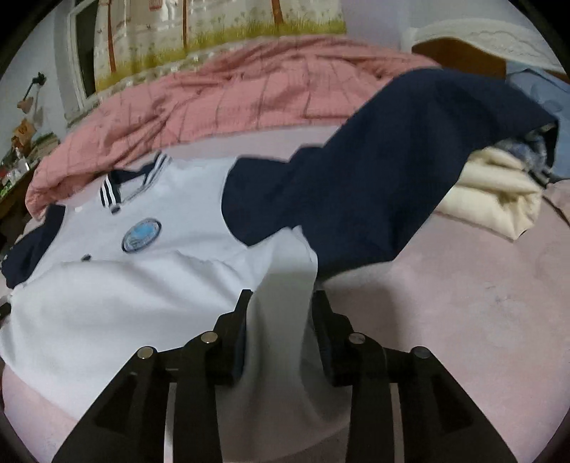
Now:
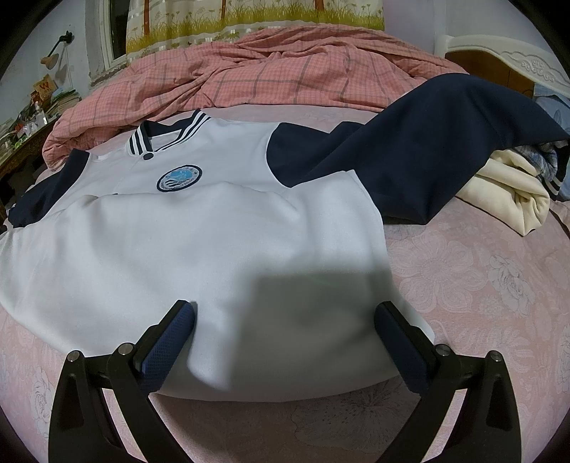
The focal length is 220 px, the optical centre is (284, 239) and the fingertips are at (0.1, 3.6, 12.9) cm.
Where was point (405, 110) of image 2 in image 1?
[367, 122]
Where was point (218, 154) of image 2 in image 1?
[177, 203]
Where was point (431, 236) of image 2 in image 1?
[400, 273]
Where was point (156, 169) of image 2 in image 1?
[122, 224]
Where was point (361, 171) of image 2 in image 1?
[318, 206]
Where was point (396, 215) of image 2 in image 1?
[357, 256]
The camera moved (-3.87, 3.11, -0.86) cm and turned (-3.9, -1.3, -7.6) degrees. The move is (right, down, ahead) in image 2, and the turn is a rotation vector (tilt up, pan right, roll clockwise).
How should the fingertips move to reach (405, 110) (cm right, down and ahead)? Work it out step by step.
Match in image 1: (367, 122)
Lens distortion: too large to triangulate
Estimated depth ≈ 20.6 cm
Right of the camera ≈ 15.0 cm
Down from the camera ≈ -15.9 cm
Offset = (right, down, depth) - fingertips = (15.0, -15.9, 20.6) - (0.1, 3.6, 12.9) = (14.9, -19.5, 7.7) cm
Between the fingers? no
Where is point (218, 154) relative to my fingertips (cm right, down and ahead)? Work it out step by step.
Match in image 1: (177, 203)
Lens distortion: too large to triangulate
Estimated depth ≈ 27.4 cm
Right of the camera ≈ -9.0 cm
Down from the camera ≈ -11.6 cm
Offset = (right, down, depth) - fingertips = (-9.0, -11.6, 27.4) - (0.1, 3.6, 12.9) = (-9.1, -15.2, 14.5) cm
Between the fingers? no
